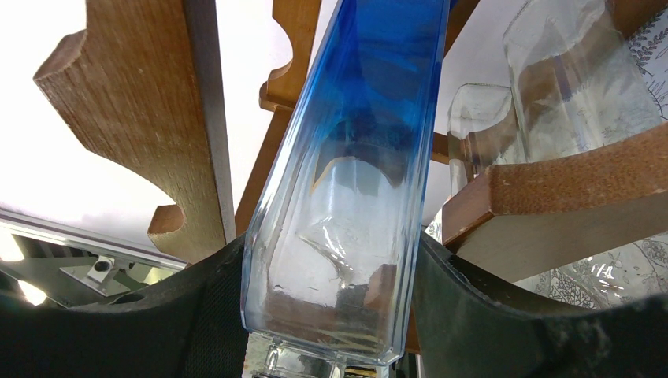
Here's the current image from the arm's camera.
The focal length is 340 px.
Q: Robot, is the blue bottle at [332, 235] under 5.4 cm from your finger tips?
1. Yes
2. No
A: 1.
